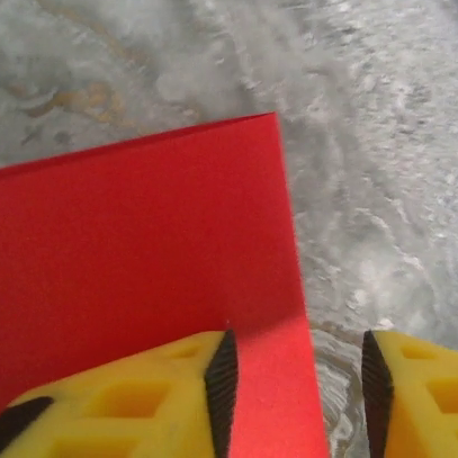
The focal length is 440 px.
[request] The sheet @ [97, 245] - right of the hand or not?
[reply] No.
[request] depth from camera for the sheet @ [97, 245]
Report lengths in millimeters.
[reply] 74
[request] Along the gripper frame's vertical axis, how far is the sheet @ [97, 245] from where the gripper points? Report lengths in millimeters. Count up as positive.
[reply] 31
